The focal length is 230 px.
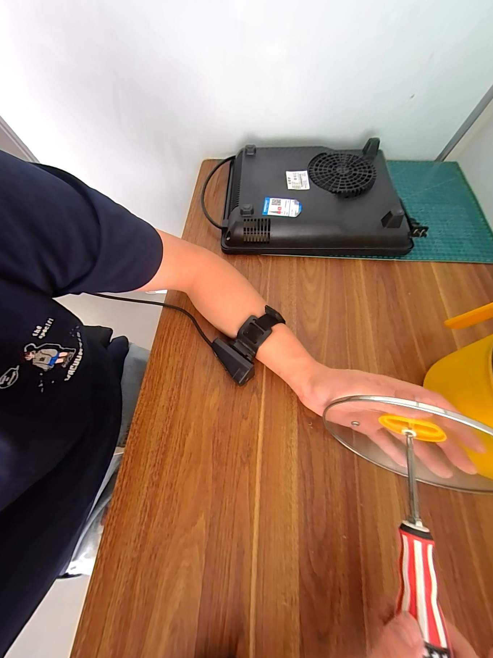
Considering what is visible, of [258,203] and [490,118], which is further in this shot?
[490,118]

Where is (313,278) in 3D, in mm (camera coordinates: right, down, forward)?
(119, -91, 418)

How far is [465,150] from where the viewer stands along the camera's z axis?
0.54 metres

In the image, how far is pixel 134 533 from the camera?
0.27 meters

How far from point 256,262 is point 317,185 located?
0.19 meters

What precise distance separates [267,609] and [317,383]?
0.24m

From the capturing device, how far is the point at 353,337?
36.8 centimetres

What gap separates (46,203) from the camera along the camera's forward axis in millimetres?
178

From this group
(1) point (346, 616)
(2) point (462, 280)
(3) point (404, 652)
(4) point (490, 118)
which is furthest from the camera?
(4) point (490, 118)

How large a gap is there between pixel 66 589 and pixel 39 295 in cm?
47.8

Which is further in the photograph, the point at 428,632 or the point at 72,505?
the point at 72,505

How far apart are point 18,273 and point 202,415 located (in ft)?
0.80

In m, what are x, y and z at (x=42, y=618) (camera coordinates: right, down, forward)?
(-0.276, 0.392, 0.317)

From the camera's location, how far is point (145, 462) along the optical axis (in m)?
0.30

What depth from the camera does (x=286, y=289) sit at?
40.7 cm

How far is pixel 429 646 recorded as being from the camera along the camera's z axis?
172mm

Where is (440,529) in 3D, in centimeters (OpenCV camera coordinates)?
(22.4, 23.1, 27.1)

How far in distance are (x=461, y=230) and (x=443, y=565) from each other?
537 millimetres

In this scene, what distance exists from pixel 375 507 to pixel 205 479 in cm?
20.7

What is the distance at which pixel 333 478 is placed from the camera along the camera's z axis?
11.45 inches

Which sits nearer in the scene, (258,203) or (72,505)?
(72,505)

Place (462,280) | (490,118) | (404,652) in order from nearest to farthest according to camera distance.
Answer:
(404,652) → (462,280) → (490,118)

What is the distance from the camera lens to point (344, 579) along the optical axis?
25.4 centimetres
